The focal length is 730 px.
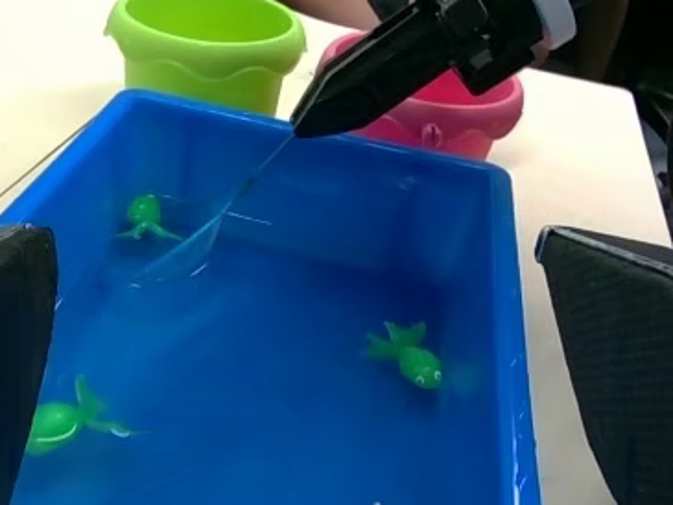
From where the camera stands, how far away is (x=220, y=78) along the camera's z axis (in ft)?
1.25

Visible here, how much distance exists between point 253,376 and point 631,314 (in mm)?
232

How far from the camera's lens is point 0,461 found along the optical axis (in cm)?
7.0

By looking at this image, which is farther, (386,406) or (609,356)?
(386,406)

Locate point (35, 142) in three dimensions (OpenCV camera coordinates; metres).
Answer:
(-0.195, -0.072, 0.453)

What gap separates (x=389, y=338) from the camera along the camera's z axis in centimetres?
33.2

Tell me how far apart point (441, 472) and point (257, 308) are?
116mm

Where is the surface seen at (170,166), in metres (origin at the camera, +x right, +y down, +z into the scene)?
(-0.083, -0.043, 0.355)

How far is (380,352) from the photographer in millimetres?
323

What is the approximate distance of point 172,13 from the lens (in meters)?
0.46

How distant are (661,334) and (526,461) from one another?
14.1cm

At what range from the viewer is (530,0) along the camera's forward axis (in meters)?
0.26

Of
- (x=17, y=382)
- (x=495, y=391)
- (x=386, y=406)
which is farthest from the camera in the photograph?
(x=386, y=406)

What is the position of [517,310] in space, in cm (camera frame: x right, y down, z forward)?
(6.1, 2.0, 25.7)

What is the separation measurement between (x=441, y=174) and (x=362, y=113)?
4.7cm

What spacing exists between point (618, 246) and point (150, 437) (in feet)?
0.69

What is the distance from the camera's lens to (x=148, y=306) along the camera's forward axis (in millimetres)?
320

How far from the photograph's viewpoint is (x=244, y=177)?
1.154ft

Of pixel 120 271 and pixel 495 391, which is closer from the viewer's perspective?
pixel 495 391

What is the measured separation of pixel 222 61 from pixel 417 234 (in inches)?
5.38

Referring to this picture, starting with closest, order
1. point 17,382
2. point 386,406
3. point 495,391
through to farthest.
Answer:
1. point 17,382
2. point 495,391
3. point 386,406

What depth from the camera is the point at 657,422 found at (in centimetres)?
7.5

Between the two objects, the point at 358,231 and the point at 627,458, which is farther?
the point at 358,231
